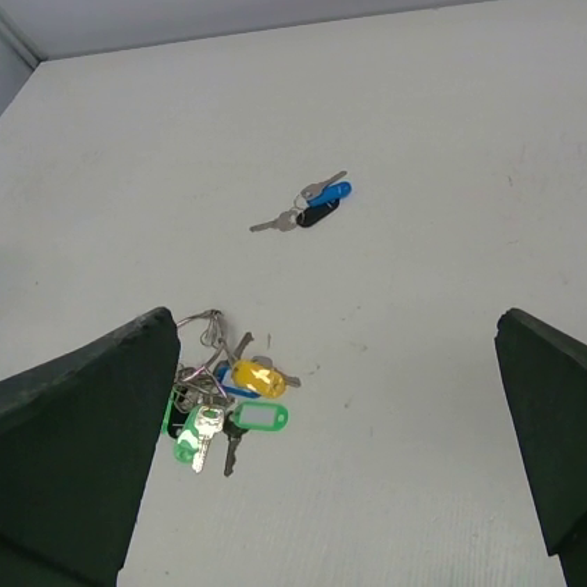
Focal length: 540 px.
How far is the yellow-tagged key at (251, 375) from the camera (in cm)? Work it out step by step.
Actual span ≈ 4.7 cm
Endpoints: (234, 368), (284, 389)
Apparent span = sqrt((284 - 234)^2 + (389 - 368)^2) = 54 px
Depth = focal length * actual span / apparent span = 540 * 4.7 / 54 = 47.0 cm
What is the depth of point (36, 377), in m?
0.094
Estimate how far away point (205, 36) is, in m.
0.834
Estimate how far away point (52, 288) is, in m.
0.607
